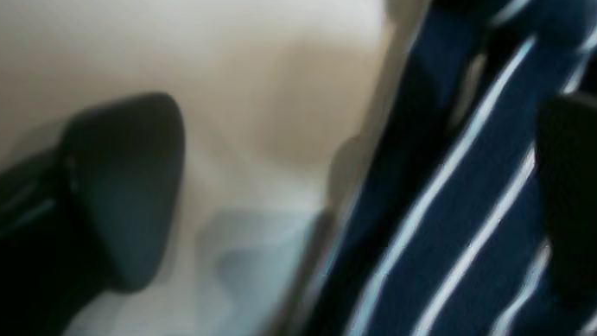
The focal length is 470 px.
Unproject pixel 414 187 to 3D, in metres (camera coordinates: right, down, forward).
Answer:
(0.031, 0.005, 0.121)

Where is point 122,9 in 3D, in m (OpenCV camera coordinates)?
(-0.040, -0.037, 0.114)

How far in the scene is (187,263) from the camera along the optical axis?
0.412 feet

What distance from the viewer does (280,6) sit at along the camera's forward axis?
11.8 cm

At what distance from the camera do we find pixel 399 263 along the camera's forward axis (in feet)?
0.410

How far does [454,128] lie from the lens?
11.5cm

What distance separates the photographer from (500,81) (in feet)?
0.354

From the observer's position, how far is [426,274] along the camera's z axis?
0.395 feet

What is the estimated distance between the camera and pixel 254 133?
12.3 cm

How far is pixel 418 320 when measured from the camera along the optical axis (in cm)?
12.5

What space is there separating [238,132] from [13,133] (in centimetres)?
4.9

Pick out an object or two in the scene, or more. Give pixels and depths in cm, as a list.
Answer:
- t-shirt [469,212]: 11.1 cm

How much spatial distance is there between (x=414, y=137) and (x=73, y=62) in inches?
3.31

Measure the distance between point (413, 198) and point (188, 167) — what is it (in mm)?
58
